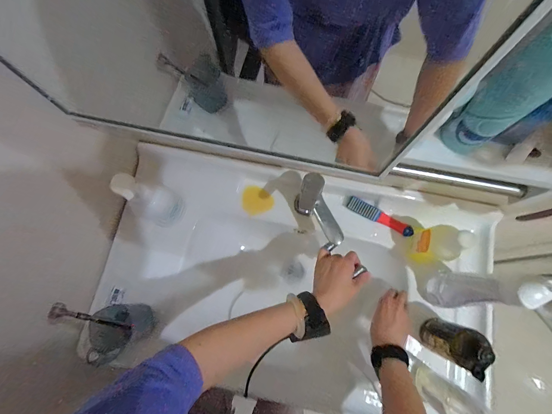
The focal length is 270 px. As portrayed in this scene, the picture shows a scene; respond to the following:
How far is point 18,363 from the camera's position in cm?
38.4

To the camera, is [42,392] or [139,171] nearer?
[42,392]

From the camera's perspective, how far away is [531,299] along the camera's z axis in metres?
0.350

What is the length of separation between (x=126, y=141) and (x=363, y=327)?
0.650 m

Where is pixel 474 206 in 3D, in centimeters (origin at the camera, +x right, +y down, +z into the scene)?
(40.4, -0.2, 54.3)

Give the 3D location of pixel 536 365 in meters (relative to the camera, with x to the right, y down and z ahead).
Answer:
(1.293, 0.786, 1.323)

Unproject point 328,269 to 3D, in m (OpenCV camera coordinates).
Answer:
(0.089, 0.107, 0.455)

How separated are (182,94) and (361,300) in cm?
65.5

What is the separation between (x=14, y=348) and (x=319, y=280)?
459 mm

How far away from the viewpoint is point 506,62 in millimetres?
217

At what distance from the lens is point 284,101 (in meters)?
0.733

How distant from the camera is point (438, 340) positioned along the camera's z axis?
0.488 meters

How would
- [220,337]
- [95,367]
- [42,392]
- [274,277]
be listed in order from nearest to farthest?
[220,337] < [42,392] < [95,367] < [274,277]

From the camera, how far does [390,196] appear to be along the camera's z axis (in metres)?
0.591

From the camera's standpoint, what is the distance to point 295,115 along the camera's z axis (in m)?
0.744

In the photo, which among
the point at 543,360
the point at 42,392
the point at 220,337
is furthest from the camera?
the point at 543,360

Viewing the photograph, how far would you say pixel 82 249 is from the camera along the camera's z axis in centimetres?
50.6

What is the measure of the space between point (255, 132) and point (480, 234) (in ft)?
1.931

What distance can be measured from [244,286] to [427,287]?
0.413 m

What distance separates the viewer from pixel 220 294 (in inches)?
25.64

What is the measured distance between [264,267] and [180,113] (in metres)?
0.443

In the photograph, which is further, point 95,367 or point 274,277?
point 274,277

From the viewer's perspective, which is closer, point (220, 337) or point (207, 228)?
point (220, 337)
